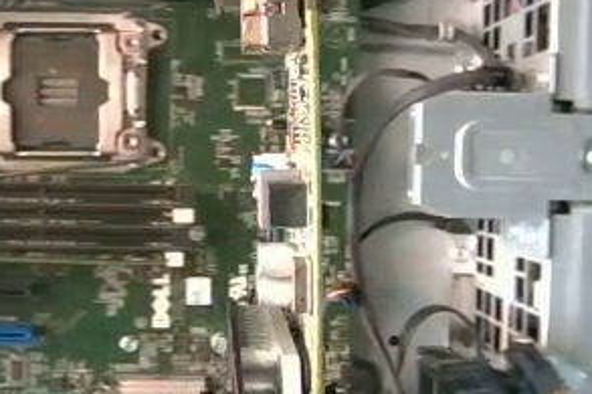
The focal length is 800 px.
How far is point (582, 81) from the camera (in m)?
0.31
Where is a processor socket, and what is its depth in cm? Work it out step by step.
Position in the image: (53, 77)
Edges: (56, 13), (56, 168)
Size in pixels = 168 − 13 = 155 px
Real size ≈ 7.4 cm
Depth = focal length × real size / size in pixels = 800 × 7.4 / 155 = 38.2 cm
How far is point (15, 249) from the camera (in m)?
0.38
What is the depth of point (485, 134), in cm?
30.5
